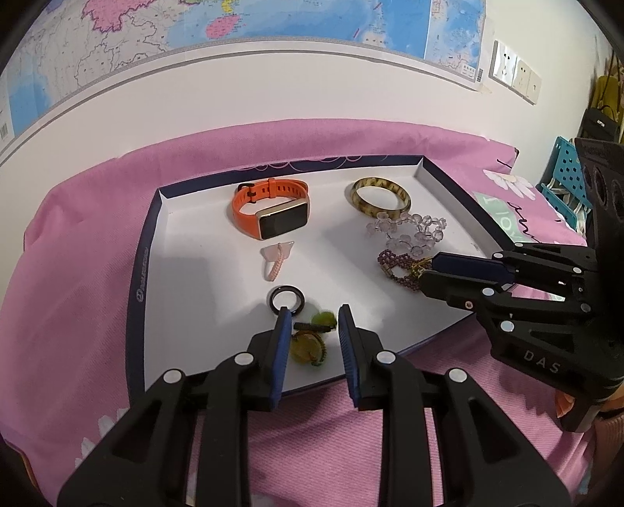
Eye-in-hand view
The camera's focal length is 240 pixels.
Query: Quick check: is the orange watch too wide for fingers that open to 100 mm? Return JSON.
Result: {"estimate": false}
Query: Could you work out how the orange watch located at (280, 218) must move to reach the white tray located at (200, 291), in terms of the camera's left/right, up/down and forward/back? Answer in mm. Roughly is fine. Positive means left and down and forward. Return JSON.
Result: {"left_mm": 53, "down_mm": 52, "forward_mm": -28}
